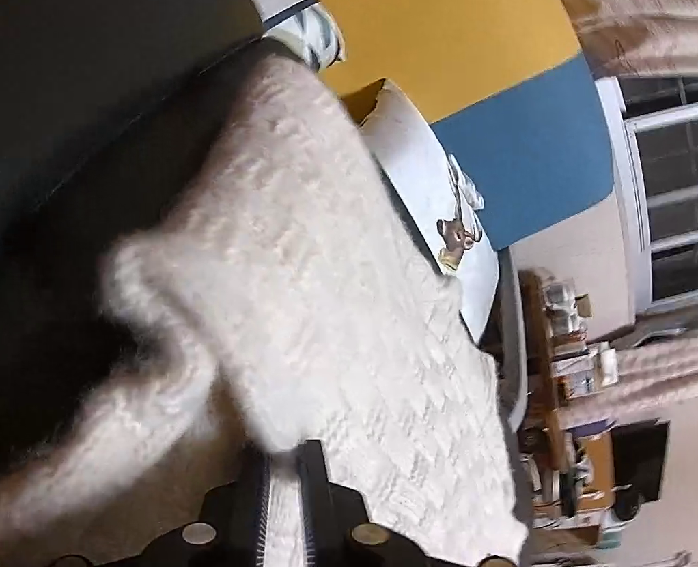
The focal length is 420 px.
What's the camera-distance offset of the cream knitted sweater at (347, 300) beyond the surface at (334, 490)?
66 mm
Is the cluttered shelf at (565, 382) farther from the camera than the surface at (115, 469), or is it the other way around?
the cluttered shelf at (565, 382)
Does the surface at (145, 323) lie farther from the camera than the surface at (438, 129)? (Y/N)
N
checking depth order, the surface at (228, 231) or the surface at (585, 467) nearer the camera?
the surface at (228, 231)
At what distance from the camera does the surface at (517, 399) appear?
742 mm
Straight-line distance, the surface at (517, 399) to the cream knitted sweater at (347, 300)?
701 mm
